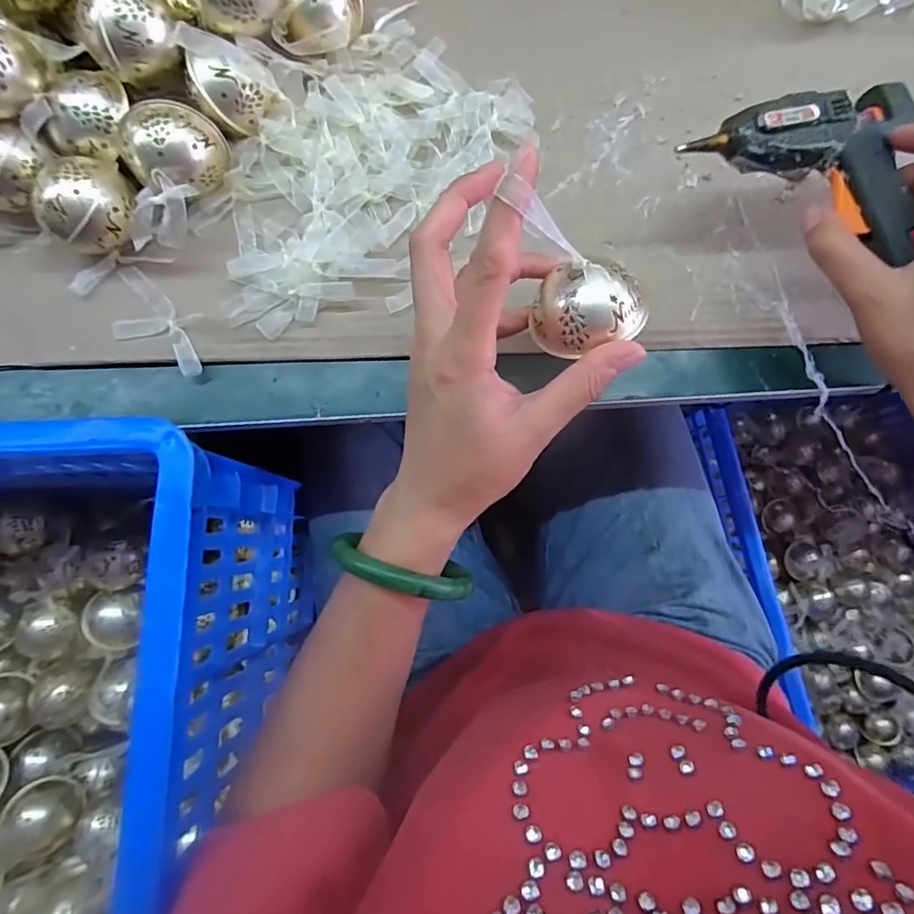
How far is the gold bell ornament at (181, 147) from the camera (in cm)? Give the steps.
Edges: (119, 147), (228, 147)
Physical size ≈ 6.8 cm
Size in the image = 228 − 119 = 109 px
Focal length ≈ 570 px
Depth = focal length × physical size / size in the image = 570 × 6.8 / 109 = 35.6 cm
